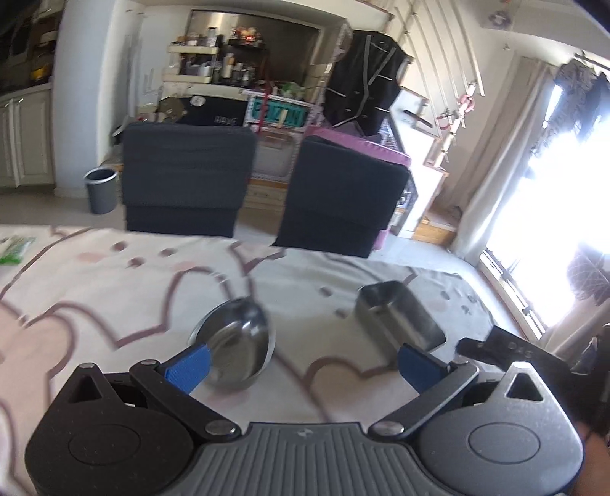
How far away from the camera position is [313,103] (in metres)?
1.55

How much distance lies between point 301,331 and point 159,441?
1.062 feet

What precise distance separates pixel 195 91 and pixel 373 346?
1869 millimetres

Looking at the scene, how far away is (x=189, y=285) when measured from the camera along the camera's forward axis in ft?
1.22

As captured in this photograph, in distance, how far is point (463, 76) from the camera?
1.42 m

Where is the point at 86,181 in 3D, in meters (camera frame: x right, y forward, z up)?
(-1.418, 1.380, 0.629)

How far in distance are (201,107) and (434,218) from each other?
2.13 m

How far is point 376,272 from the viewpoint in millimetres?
517

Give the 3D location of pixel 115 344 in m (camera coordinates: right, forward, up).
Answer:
(-0.218, 0.272, -0.077)

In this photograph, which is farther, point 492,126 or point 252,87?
point 492,126

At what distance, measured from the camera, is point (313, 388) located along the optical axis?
1.024 feet

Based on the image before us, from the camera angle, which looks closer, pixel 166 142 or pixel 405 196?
pixel 166 142

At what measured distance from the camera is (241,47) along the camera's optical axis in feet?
4.46

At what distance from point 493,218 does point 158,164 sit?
8.670 ft

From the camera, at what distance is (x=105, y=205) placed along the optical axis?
1536 mm

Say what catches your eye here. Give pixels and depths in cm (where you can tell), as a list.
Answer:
- pink box (365, 147)
- grey bin (99, 189): 143.7 cm
- green packet (13, 250)
- round steel bowl (238, 343): 32.2 cm
- bear-print tablecloth (114, 289): 32.3 cm
- square steel dish (398, 320): 43.7 cm

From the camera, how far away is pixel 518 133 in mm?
1717

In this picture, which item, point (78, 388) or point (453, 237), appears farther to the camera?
point (453, 237)
